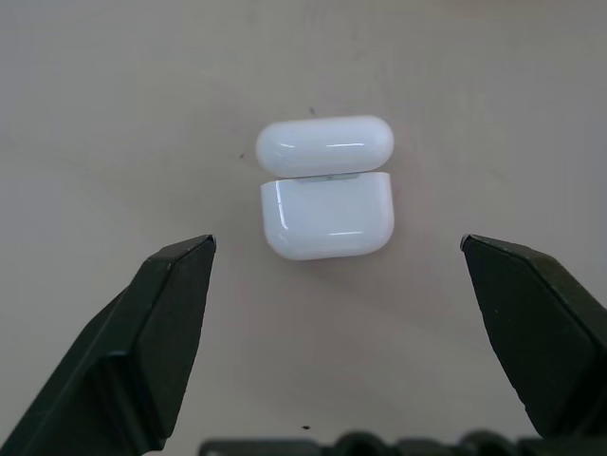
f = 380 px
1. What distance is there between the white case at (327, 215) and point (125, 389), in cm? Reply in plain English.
The real-world distance between the white case at (327, 215) and point (125, 389) is approximately 9.2 cm.
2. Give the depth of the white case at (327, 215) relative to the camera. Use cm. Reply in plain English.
The white case at (327, 215) appears at a camera distance of 13.8 cm.
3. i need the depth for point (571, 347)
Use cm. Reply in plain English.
The distance from the camera to point (571, 347) is 6.3 cm.
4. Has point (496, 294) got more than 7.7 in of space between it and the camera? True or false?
False.
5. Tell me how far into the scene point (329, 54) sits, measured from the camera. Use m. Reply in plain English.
The z-distance from the camera to point (329, 54) is 0.168 m.
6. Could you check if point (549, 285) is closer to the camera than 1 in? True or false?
False.
